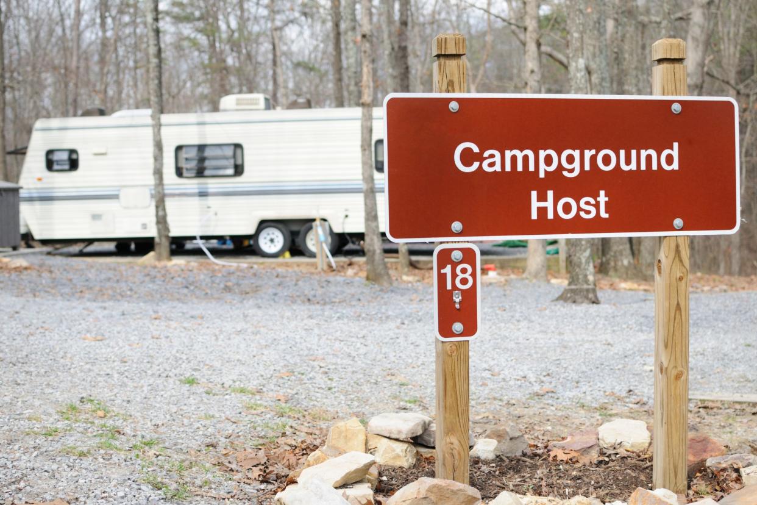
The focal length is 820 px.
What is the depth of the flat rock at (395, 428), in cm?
413.3
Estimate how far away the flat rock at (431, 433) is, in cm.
424.6
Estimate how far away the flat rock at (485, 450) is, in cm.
417.6
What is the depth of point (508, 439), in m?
4.25
